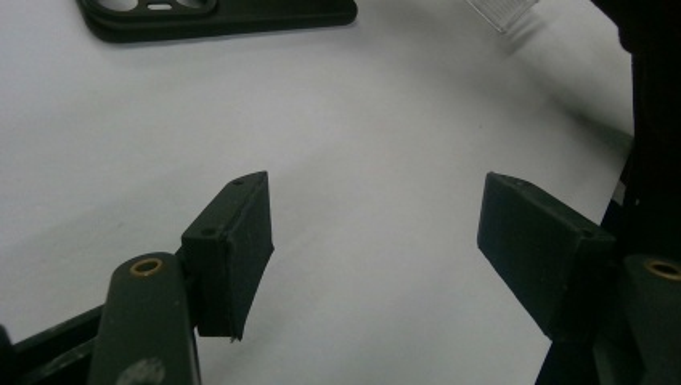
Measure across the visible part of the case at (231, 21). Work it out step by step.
True size ≈ 15.5 cm
Edge pixels: (85, 21), (352, 21)
Apparent size = 352 − 85 = 267 px
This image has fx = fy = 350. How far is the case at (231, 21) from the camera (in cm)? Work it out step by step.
Distance = focal length × true size ÷ apparent size = 350 × 15.5 ÷ 267 = 20.3 cm
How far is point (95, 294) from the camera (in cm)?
12.6
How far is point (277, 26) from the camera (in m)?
0.214
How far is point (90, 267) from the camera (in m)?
0.129
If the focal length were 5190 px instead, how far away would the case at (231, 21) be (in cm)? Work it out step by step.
Distance = focal length × true size ÷ apparent size = 5190 × 15.5 ÷ 267 = 301.3 cm
